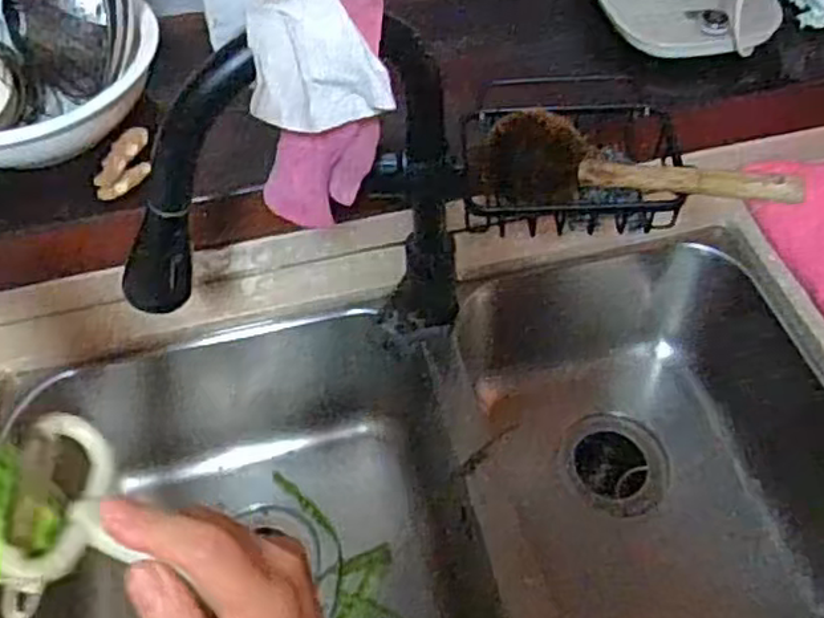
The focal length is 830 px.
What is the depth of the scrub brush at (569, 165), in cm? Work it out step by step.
Edge pixels: (477, 177), (801, 179)
True span across the line of sight ≈ 24.5 cm
Span in pixels = √((801 - 477)² + (179 - 177)²) = 324 px
Distance = focal length × true span / span in pixels = 830 × 24.5 / 324 = 62.8 cm
